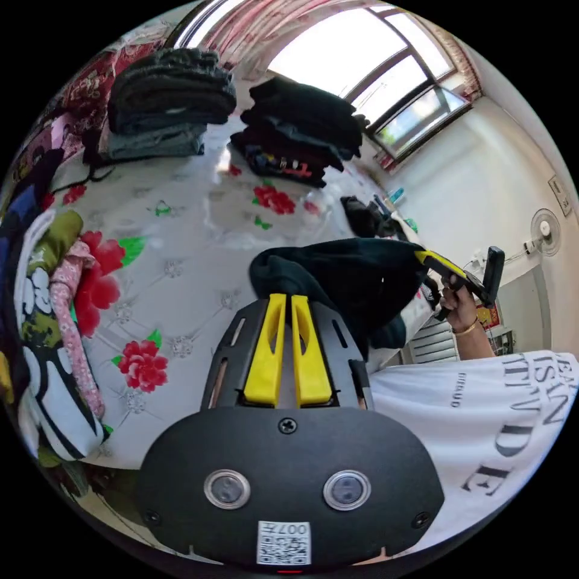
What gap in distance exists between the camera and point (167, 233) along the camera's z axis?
294 mm

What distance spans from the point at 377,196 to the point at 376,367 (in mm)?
1601

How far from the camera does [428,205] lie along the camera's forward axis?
1586mm

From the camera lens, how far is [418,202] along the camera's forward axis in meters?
1.68

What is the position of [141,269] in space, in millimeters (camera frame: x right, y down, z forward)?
(-283, -46, 243)

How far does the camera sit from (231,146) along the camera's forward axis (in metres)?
0.53

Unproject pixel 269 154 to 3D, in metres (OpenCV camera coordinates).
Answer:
(-0.075, -0.487, 0.471)

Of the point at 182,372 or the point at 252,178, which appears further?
the point at 252,178

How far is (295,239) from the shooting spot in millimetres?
494

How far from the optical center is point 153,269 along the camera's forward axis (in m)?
0.26

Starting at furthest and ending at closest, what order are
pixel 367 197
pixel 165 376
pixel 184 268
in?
pixel 367 197 → pixel 184 268 → pixel 165 376

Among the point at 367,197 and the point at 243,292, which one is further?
the point at 367,197

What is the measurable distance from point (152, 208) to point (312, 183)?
67.3 cm

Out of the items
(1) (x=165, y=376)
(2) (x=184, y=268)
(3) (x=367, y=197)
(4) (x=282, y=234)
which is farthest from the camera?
(3) (x=367, y=197)

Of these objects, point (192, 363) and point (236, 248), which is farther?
point (236, 248)

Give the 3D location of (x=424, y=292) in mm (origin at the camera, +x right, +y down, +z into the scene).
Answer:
(1022, -14, 1065)

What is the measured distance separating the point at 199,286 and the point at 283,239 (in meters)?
0.27

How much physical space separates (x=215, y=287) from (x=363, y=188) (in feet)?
5.28

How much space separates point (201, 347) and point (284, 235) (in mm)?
366

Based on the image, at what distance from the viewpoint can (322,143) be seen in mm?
447

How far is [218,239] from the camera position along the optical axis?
0.36 m

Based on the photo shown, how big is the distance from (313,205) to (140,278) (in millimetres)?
640

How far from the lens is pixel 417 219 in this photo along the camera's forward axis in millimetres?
1769
